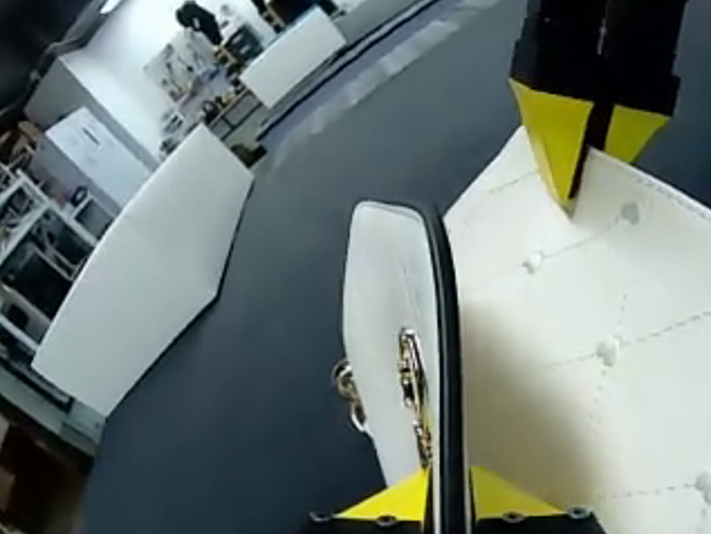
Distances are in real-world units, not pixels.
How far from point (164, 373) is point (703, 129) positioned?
0.586 meters

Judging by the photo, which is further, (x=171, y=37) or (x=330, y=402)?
(x=171, y=37)

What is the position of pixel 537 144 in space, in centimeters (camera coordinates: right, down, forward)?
(5.8, -4.1, 14.4)

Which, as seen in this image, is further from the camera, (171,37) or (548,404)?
(171,37)

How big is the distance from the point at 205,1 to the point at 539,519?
5785mm

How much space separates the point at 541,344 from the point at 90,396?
684 millimetres

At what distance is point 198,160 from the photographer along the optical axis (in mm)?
728

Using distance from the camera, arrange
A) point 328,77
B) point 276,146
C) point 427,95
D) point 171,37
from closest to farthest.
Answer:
point 427,95 < point 276,146 < point 328,77 < point 171,37

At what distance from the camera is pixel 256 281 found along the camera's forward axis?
0.499 meters

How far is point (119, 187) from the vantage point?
439.8 cm

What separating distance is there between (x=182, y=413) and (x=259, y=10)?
4.812 metres

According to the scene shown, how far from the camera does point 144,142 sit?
5.076 m

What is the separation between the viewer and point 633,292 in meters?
0.113

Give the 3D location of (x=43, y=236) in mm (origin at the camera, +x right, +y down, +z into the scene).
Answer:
(-2744, -309, 3484)

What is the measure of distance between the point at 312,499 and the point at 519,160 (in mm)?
199

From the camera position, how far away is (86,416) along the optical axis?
9.981 ft

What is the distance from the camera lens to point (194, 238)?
0.587 metres

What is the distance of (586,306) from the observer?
0.125m

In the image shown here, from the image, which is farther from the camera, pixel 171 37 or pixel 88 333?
pixel 171 37

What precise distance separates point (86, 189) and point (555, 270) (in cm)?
483.6

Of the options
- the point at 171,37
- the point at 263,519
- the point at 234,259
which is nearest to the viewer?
the point at 263,519

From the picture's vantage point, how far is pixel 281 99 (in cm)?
140.1

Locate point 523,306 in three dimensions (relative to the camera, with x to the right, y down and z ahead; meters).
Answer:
(0.054, 0.013, 0.147)
